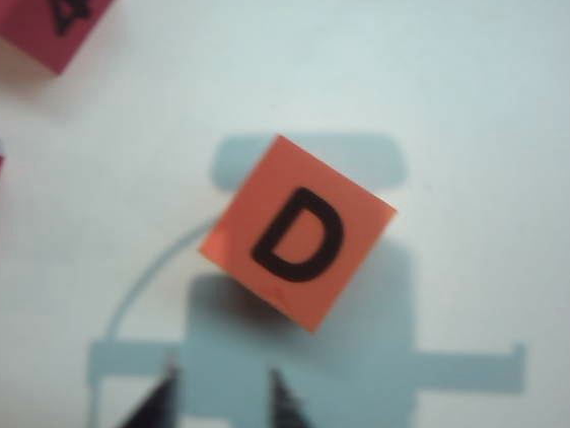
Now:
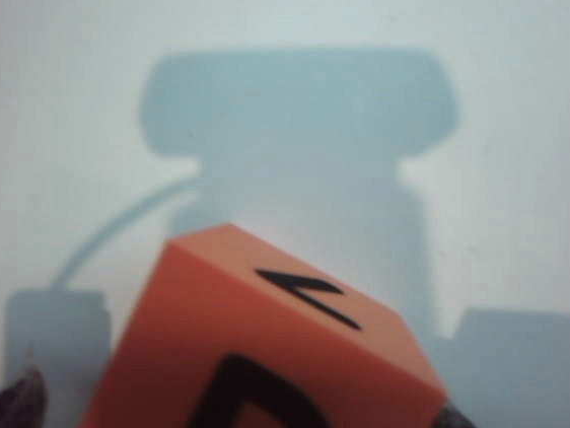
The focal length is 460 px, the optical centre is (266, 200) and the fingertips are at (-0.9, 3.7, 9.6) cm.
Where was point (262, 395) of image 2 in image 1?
[312, 206]
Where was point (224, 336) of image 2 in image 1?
[297, 177]
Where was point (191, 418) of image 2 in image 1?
[275, 215]
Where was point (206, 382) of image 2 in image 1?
[285, 199]
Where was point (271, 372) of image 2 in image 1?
[318, 195]
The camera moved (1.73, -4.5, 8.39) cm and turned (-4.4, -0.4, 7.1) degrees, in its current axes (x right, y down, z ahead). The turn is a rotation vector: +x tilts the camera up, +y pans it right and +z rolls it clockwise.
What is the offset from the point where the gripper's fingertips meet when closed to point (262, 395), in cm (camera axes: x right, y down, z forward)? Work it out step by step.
Match in image 1: (312, 206)
Lens distortion: small
Without the rotation = (312, 206) rotated by (4.4, 0.4, -7.1) degrees = (314, 165)
Shift in y = 165 - 395 = -230 px
Pixels from centre = 165 - 200 = -35 px
Depth = (focal length · move down - pixels from centre · move ahead) / shift = (460 · (-4.5) - (-35) · 8.39) / (-230) = (-2070 - (-293.65)) / (-230) = -1776.35 / (-230) = 7.7 cm
Right of the camera = (x - centre x) · depth / focal length = (262 - 266) · 7.7 / 460 = -0.1 cm
Down from the camera = (y - centre y) · depth / focal length = (395 - 200) · 7.7 / 460 = 3.3 cm
From the fingertips = (right, down, depth) - fingertips = (-0.1, 3.3, 7.7) - (-0.9, 3.7, 9.6) = (0.8, -0.4, -1.9) cm
Is that point where the fingertips would close? maybe
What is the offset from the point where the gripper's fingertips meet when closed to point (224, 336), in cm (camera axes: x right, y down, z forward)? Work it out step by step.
Match in image 1: (297, 177)
Lens distortion: small
Without the rotation = (297, 177) rotated by (4.4, 0.4, -7.1) degrees = (295, 138)
Shift in y = 138 - 336 = -198 px
Pixels from centre = 138 - 200 = -62 px
Depth = (focal length · move down - pixels from centre · move ahead) / shift = (460 · (-4.5) - (-62) · 8.39) / (-198) = (-2070 - (-520.18)) / (-198) = -1549.82 / (-198) = 7.8 cm
Right of the camera = (x - centre x) · depth / focal length = (224 - 266) · 7.8 / 460 = -0.7 cm
Down from the camera = (y - centre y) · depth / focal length = (336 - 200) · 7.8 / 460 = 2.3 cm
From the fingertips = (right, down, depth) - fingertips = (-0.7, 2.3, 7.8) - (-0.9, 3.7, 9.6) = (0.2, -1.4, -1.8) cm
Is that point where the fingertips would close? no
